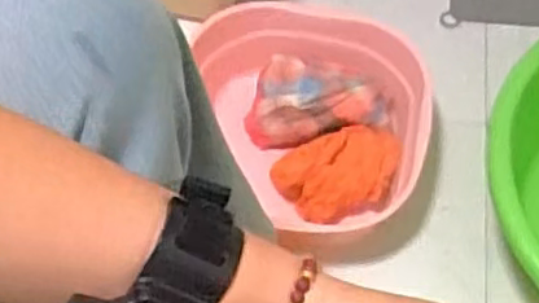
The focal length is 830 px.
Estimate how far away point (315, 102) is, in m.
0.843
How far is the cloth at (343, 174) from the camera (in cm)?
85.8
